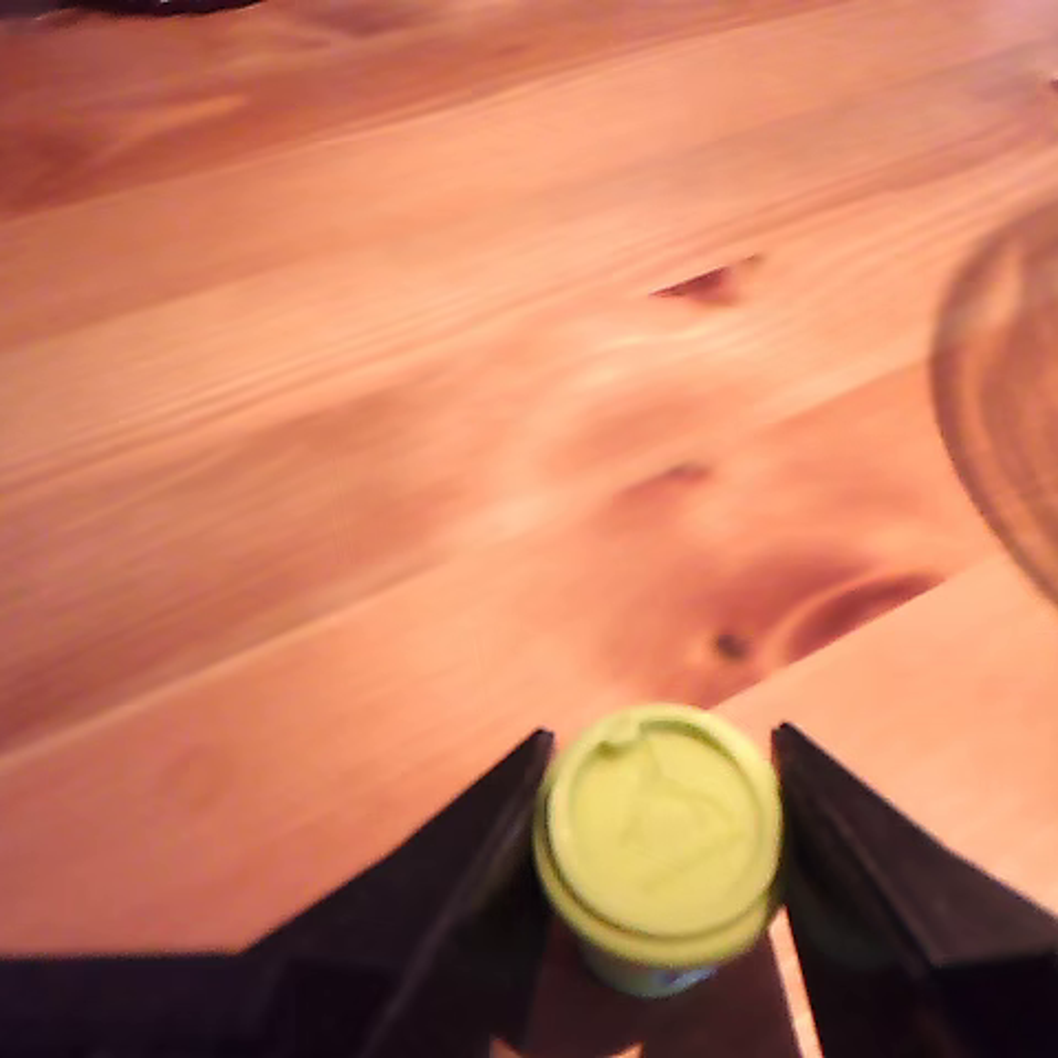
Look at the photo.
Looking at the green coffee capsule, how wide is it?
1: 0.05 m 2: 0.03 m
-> 2
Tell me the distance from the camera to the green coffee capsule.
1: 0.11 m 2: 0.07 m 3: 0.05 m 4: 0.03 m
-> 1
